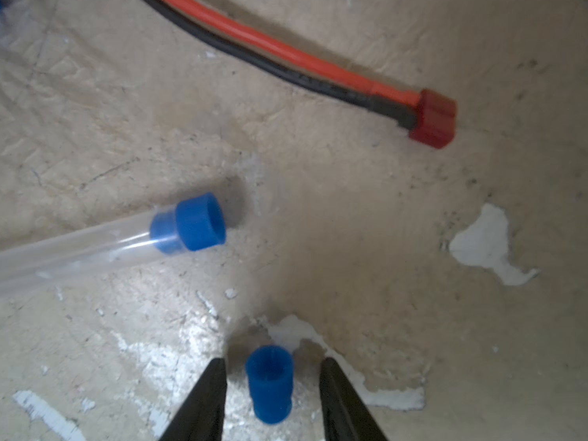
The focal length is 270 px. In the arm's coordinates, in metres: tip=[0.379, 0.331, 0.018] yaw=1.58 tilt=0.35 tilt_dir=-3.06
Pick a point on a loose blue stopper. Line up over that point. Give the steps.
Loose blue stopper: at (269, 383)
Where the gripper would land: (272, 375)
Gap right in the image ≈ -0.001 m
Gap up in the image ≈ 0.004 m
Image right, in the arm's axes = (cos(yaw), sin(yaw)) = (cos(1.58), sin(1.58)) = (-0.009, 1.000)
Image up, in the arm's axes = (-sin(yaw), cos(yaw)) = (-1.000, -0.009)
Move = gap right × image right + gap up × image up = -0.001 × (-0.009, 1.000) + 0.004 × (-1.000, -0.009) = (-0.004, -0.001) m
Target = tip + move = (0.379, 0.331) + (-0.004, -0.001) = (0.375, 0.330) m
Length of the move = √((-0.004)² + (-0.001)²) = 0.004 m
Already lined up (within 0.02 m)? 0.004 < 0.02, so yes
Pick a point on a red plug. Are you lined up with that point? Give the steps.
Red plug: at (432, 119)
Where the gripper would land: (272, 375)
Gap right in the image ≈ 0.044 m
Gap up in the image ≈ 0.081 m
Image right, in the arm's axes = (cos(yaw), sin(yaw)) = (cos(1.58), sin(1.58)) = (-0.009, 1.000)
Image up, in the arm's axes = (-sin(yaw), cos(yaw)) = (-1.000, -0.009)
Move = gap right × image right + gap up × image up = 0.044 × (-0.009, 1.000) + 0.081 × (-1.000, -0.009) = (-0.081, 0.043) m
Target = tip + move = (0.379, 0.331) + (-0.081, 0.043) = (0.298, 0.374) m
Length of the move = √((-0.081)² + 0.043²) = 0.092 m
Lined up (within 0.02 m)? 0.092 ≥ 0.02, so no
